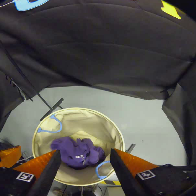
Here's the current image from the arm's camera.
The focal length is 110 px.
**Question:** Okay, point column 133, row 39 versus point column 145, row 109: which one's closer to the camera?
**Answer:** point column 133, row 39

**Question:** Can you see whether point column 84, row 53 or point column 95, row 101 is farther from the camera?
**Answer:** point column 95, row 101

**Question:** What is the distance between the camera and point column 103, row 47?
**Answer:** 59 cm

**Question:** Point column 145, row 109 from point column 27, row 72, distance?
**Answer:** 113 cm

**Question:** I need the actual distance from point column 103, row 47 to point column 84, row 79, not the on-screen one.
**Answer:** 37 cm

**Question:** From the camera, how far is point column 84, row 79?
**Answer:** 87 cm

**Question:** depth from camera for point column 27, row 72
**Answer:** 76 cm

